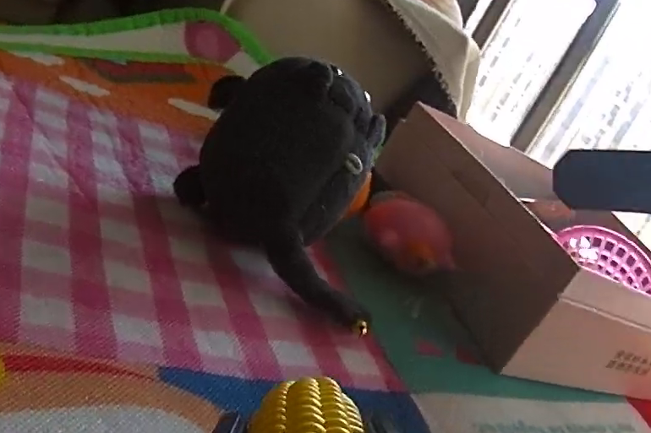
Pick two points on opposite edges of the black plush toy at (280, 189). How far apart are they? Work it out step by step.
Actual size ~ 8.1 cm
Endpoints: (176, 181), (354, 196)
Size in the image = sqrt((354 - 176)**2 + (196 - 181)**2) = 179 px
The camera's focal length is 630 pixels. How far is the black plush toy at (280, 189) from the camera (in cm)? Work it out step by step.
Distance = focal length * actual size / size in the image = 630 * 8.1 / 179 = 28.5 cm
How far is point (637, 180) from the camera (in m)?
0.16
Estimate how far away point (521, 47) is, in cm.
303.3
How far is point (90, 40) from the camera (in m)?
0.41
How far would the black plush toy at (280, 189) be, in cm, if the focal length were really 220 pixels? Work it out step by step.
Distance = focal length * actual size / size in the image = 220 * 8.1 / 179 = 10.0 cm
